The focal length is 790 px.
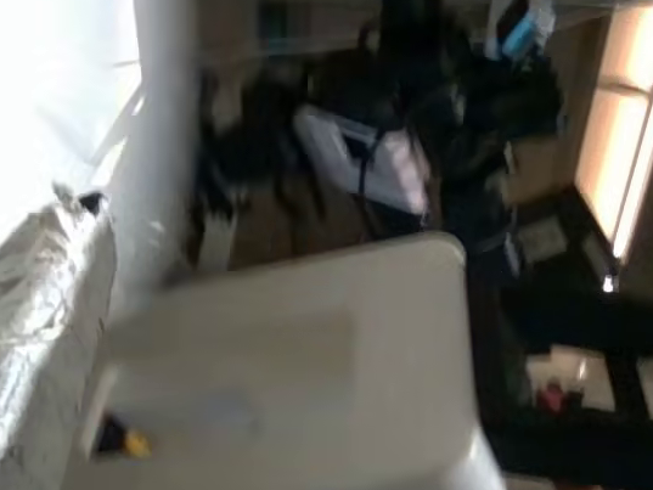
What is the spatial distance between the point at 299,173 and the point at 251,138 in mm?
49

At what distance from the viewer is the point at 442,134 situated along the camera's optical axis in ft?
2.13

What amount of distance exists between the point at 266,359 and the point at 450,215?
325 mm

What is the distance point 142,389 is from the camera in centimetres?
43.6

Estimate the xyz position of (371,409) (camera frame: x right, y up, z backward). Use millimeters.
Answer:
(20, -72, -348)

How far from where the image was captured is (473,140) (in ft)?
2.13

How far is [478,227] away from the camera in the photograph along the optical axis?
69.8cm

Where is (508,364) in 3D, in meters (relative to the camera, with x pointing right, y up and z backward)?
(0.085, -0.056, -0.368)

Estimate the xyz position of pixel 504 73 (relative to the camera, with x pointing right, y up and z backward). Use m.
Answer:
(0.138, 0.133, -0.615)

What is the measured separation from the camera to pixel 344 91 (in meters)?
0.64

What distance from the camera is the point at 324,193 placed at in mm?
671

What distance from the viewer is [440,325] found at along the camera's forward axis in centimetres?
36.6

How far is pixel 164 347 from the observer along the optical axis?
429 millimetres

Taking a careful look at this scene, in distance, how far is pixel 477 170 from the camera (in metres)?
0.67

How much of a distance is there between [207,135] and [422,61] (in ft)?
0.62
